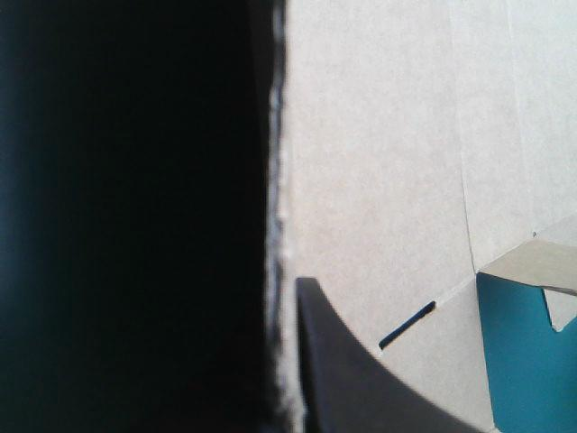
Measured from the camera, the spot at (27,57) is 0.124m away.
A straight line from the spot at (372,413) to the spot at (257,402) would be 0.016m long.
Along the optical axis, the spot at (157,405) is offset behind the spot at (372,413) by 0.087m.
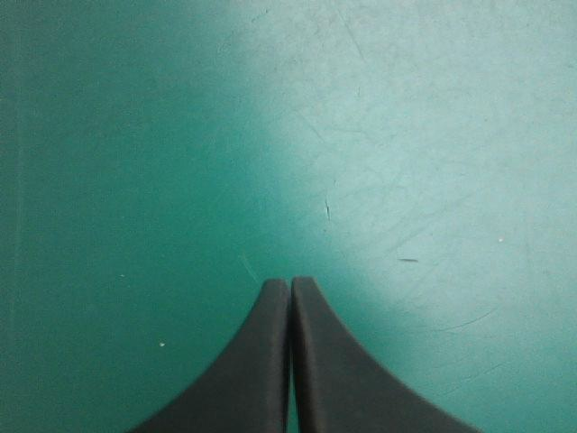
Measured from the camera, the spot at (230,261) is 0.233m away.
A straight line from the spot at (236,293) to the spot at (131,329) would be 0.058m long.
